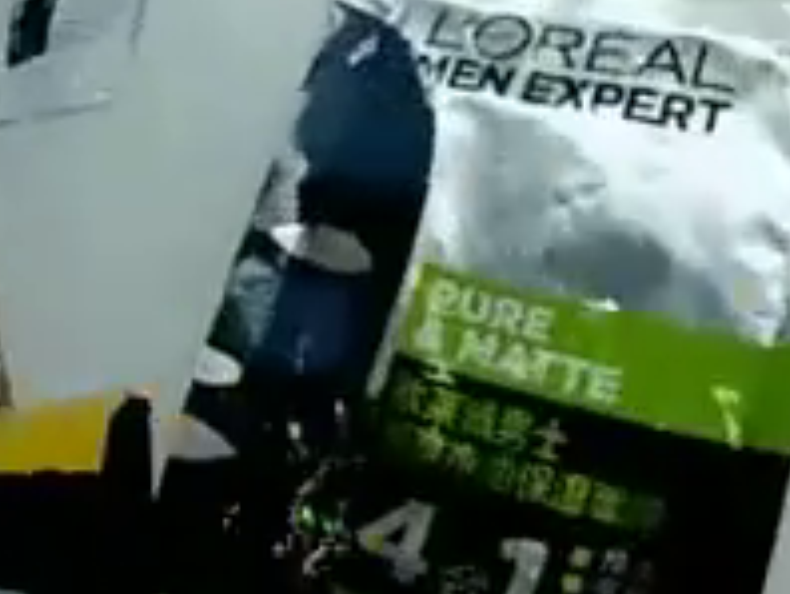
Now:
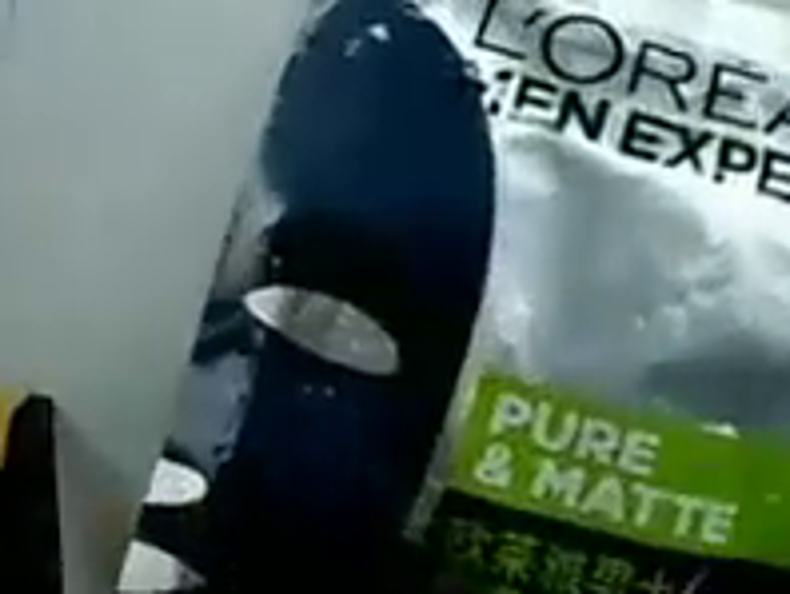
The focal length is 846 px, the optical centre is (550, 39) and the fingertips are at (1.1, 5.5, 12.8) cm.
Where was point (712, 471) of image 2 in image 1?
[597, 338]
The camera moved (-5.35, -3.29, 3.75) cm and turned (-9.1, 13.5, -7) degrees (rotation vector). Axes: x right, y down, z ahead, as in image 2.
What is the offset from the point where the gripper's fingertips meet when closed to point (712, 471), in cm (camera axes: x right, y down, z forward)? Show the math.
In image 1: (597, 338)
Lens distortion: large, but it has little effect on this depth
Corrected for the turn = (597, 338) rotated by (9.1, -13.5, 7) degrees = (370, 189)
Parallax in x = 370 - 712 = -342 px
Pixels from centre = 370 - 550 = -180 px
Depth = (focal length * move right - pixels from centre * move ahead) / parallax = (846 * (-5.35) - (-180) * 3.75) / (-342) = (-4526.1 - (-675)) / (-342) = -3851.1 / (-342) = 11.3 cm
Right of the camera ≈ 2.4 cm
Down from the camera ≈ 6.5 cm
Offset = (right, down, depth) - fingertips = (2.4, 6.5, 11.3) - (1.1, 5.5, 12.8) = (1.3, 1.0, -1.5) cm
Is that point where the fingertips would close? yes
